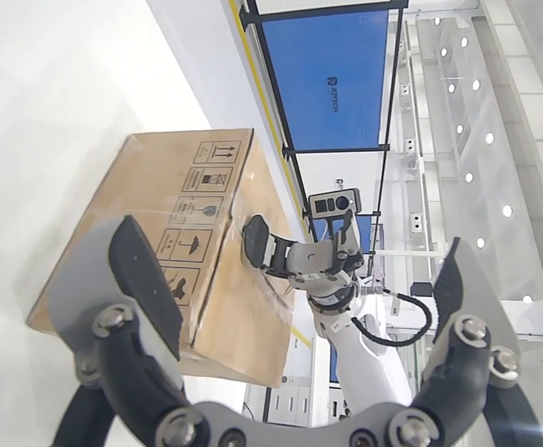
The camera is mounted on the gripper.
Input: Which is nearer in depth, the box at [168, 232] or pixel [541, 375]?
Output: box at [168, 232]
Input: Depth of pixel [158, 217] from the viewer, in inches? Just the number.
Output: 12.2
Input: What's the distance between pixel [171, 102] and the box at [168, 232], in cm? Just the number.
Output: 27.3
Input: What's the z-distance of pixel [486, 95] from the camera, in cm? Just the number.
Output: 584.4
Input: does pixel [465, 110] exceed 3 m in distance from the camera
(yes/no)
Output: yes
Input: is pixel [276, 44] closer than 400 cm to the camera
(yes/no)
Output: yes
